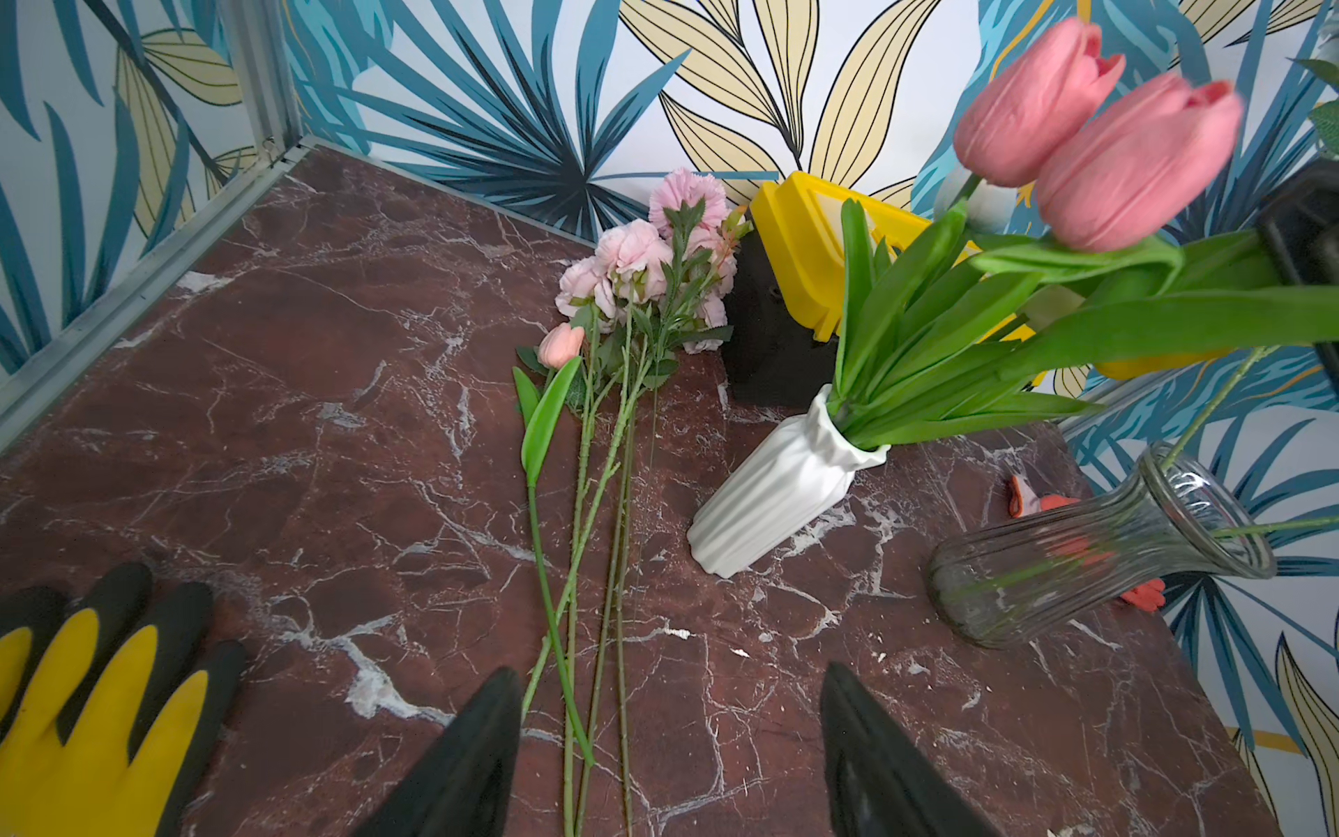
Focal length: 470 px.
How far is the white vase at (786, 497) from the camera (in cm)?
30.6
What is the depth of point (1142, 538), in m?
0.343
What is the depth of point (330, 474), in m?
0.325
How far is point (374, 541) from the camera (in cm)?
31.4
